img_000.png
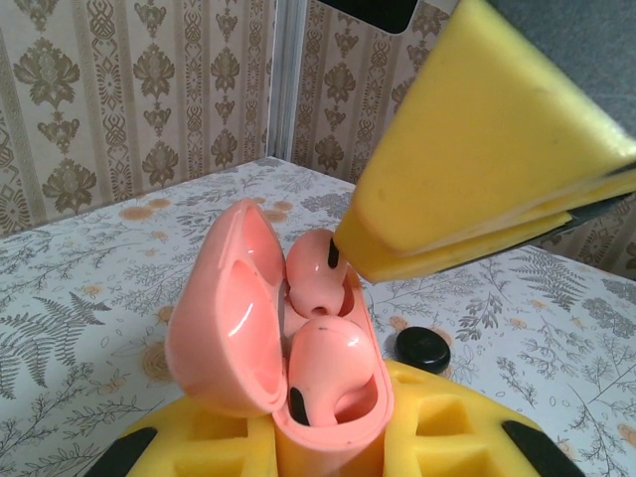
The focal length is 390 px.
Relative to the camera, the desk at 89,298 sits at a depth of 35.7 cm.
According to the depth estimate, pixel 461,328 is 39.4 cm from the camera.
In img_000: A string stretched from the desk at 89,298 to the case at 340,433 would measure 37.0 cm.
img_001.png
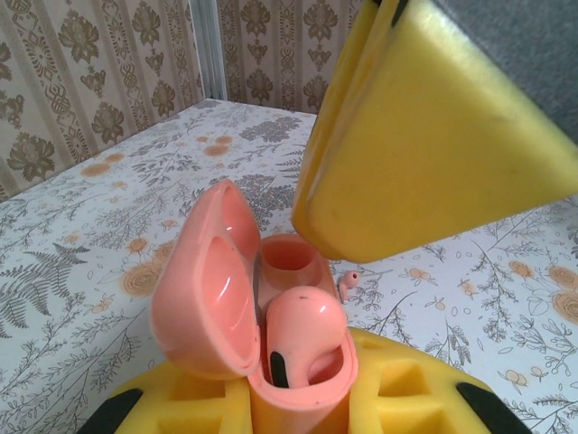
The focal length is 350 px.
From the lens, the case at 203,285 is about 6.1 cm away.
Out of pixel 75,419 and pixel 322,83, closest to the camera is pixel 75,419.
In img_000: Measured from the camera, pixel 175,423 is 6.4 cm away.
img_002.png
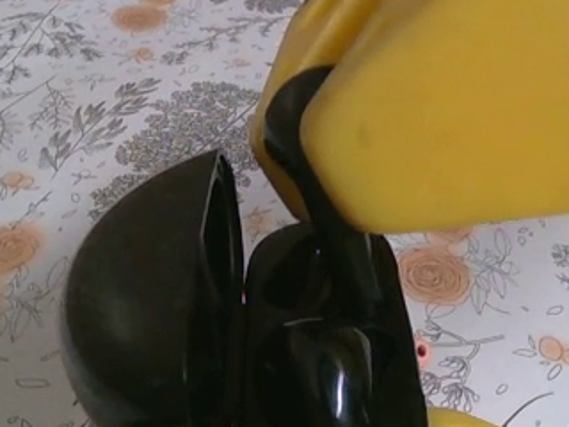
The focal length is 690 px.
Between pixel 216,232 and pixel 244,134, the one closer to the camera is pixel 216,232.
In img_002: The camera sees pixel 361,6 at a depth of 8.8 cm.
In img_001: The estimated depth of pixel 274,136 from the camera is 61.3 cm.
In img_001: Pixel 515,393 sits 25.1 cm from the camera.
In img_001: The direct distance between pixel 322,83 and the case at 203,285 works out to 72.4 cm.
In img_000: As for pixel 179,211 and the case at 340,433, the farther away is pixel 179,211.
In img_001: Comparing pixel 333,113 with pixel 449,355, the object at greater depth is pixel 449,355.
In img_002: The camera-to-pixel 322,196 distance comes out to 7.9 cm.
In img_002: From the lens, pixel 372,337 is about 8.1 cm away.
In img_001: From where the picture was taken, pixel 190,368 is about 6.3 cm away.
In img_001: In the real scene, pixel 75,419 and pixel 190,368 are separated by 24.7 cm, point to point.
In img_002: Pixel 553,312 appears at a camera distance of 32.4 cm.
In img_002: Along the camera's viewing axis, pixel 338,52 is 8.6 cm out.
